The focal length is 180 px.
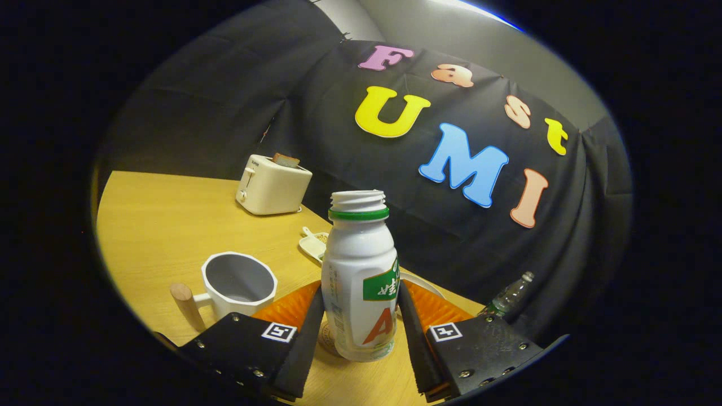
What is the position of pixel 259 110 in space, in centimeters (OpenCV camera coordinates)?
(-63.7, -68.4, 82.0)

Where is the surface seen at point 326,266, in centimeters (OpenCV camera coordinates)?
(-2.5, 4.1, 11.2)

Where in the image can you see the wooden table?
(152, 220)

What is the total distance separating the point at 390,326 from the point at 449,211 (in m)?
0.69

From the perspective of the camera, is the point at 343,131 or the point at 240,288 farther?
the point at 343,131

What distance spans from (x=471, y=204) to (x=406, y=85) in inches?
29.43

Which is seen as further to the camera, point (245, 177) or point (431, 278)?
point (431, 278)

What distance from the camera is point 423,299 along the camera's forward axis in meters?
0.11

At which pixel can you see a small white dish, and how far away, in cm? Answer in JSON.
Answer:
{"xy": [313, 246], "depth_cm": 49.3}

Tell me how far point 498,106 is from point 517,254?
83.2cm

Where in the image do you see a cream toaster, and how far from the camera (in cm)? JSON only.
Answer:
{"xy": [272, 185], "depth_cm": 53.5}

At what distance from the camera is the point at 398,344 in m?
0.24

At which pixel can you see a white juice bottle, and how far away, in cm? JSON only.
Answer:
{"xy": [361, 254], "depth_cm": 10.3}

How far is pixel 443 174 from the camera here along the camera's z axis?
2.334 ft

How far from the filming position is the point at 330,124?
2.818 feet

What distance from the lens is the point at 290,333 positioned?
63 millimetres

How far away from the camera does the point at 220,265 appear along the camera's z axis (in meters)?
0.16

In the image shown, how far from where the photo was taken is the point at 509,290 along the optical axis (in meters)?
0.28

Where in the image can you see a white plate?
(422, 283)

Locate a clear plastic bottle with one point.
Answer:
(507,296)

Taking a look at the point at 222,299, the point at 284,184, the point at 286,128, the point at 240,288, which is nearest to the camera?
the point at 222,299

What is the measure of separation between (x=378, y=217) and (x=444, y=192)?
0.69 m

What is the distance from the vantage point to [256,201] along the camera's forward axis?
507 millimetres
